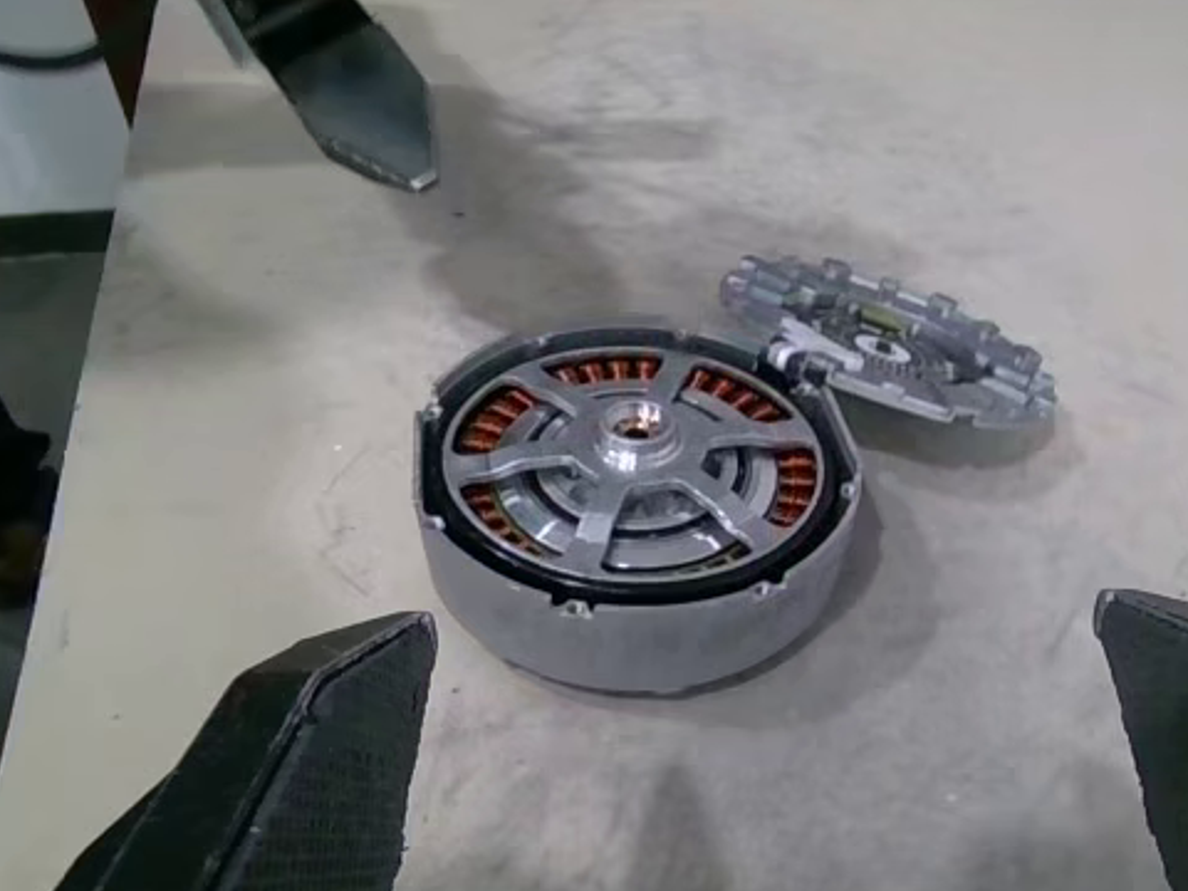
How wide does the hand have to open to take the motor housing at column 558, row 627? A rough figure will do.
Something like 89 mm.
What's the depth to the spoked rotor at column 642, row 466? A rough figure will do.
It's about 207 mm away.
